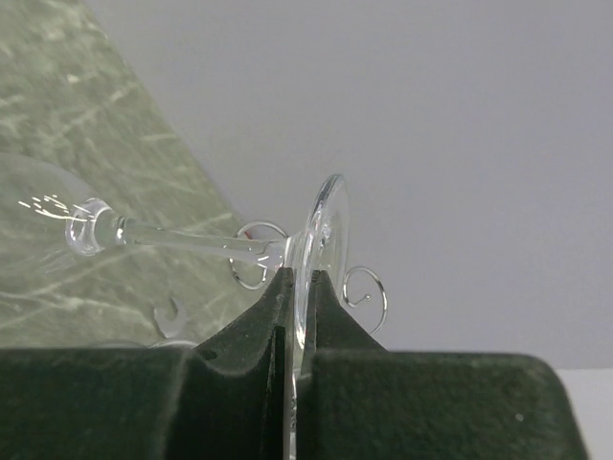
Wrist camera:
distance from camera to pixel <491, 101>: 42 cm
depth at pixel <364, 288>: 66 cm
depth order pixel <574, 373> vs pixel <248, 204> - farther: pixel <248, 204>
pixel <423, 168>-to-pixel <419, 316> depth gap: 13 cm
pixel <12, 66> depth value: 51 cm
